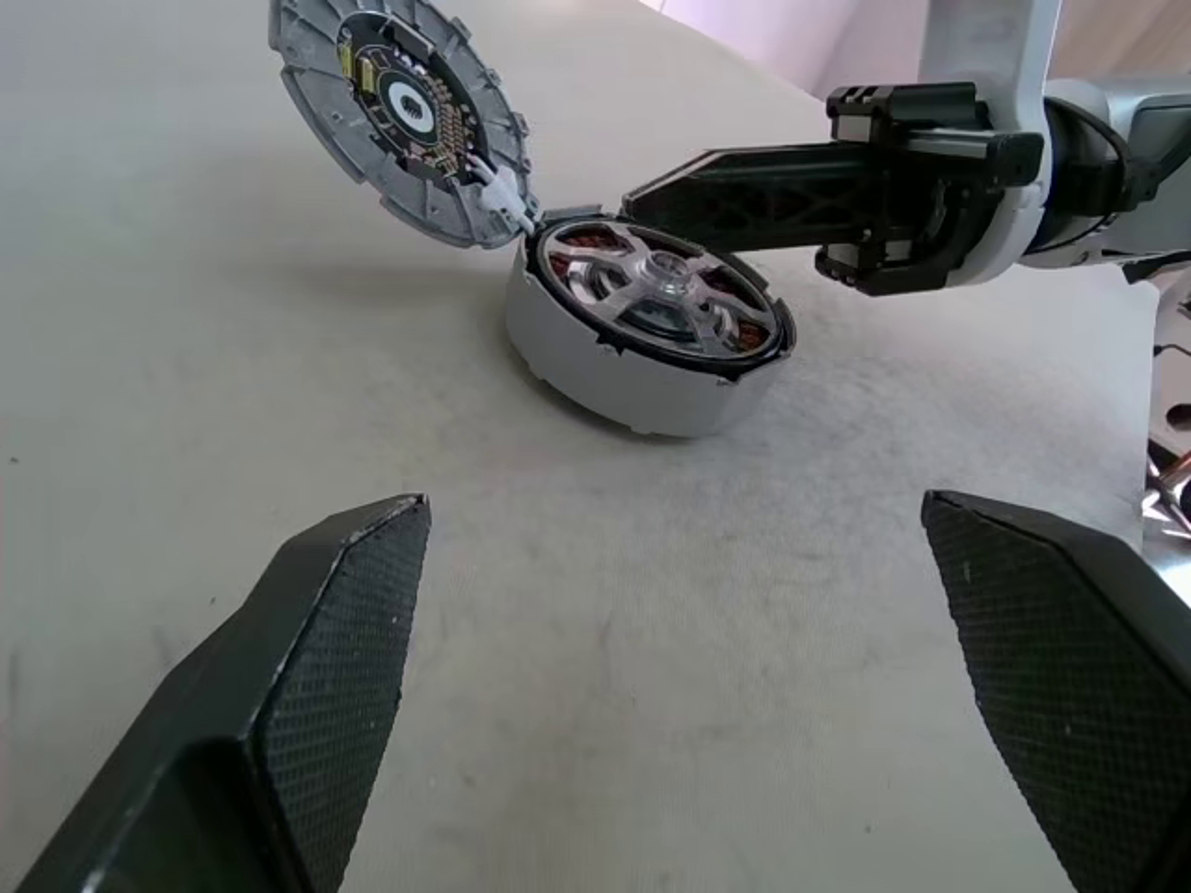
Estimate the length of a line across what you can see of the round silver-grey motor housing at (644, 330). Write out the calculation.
Actual size ≈ 8.2 cm
Endpoints: (511, 281), (774, 378)
Apparent size = √((774 - 511)² + (378 - 281)²) = 280 px
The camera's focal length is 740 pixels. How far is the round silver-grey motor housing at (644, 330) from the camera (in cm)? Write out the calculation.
Depth = focal length × actual size / apparent size = 740 × 8.2 / 280 = 21.7 cm
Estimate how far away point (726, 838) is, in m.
0.134
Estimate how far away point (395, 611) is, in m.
0.088
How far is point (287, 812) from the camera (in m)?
0.061
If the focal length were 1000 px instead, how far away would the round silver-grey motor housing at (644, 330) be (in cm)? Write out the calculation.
Depth = focal length × actual size / apparent size = 1000 × 8.2 / 280 = 29.3 cm
